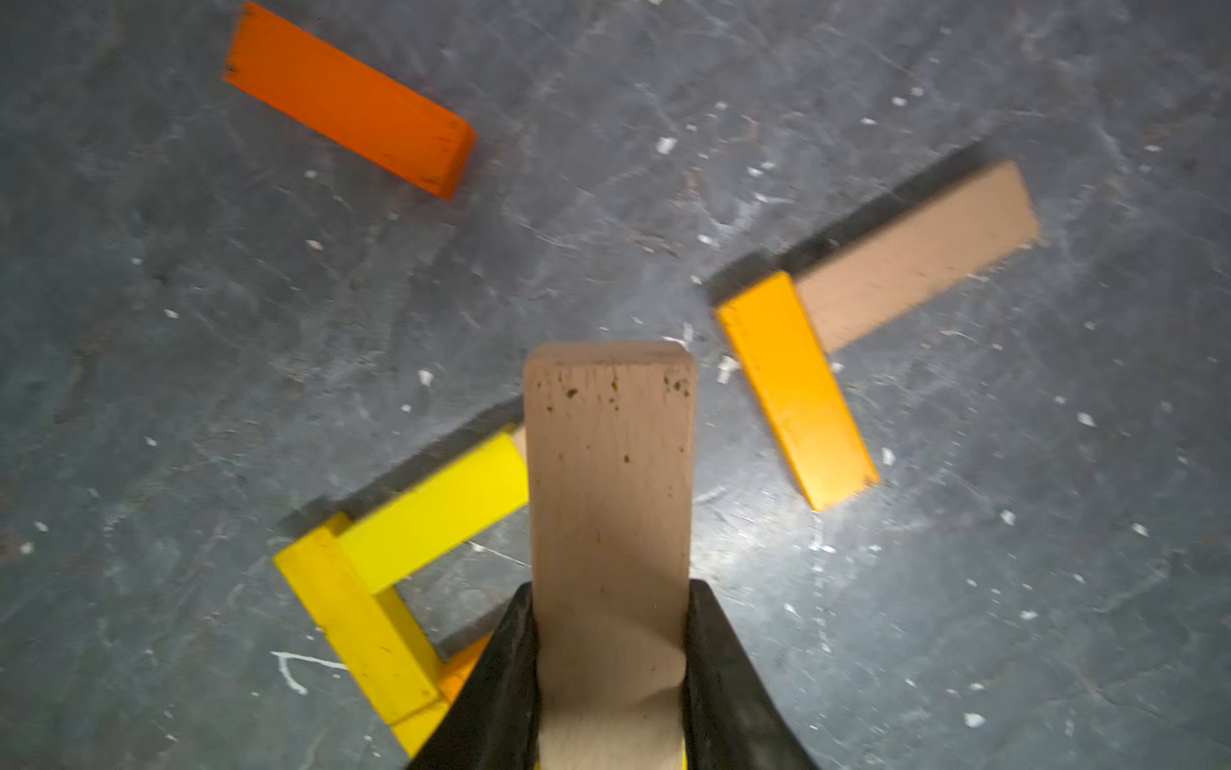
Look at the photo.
Work out how long the orange-yellow block @ (x=796, y=390) is. A rough figure will do. Tell me briefly. -> Roughly 9 cm.
How far does the orange-yellow block @ (x=796, y=390) lie from the point of view of this shot? A rough figure will do. Tell me briefly. -> It's roughly 17 cm from the lens.
Width across the orange-yellow block @ (x=796, y=390), please. A rough figure will do. Tell me briefly. -> Best guess: 3 cm.
What's the camera's distance to the tan block @ (x=610, y=480)? A rough figure will do. Tell me briefly. -> 7 cm.
Estimate the true distance between the orange-yellow block @ (x=796, y=390) and the tan block @ (x=610, y=480). A rough figure will do. Tell me briefly. -> It comes to 12 cm.
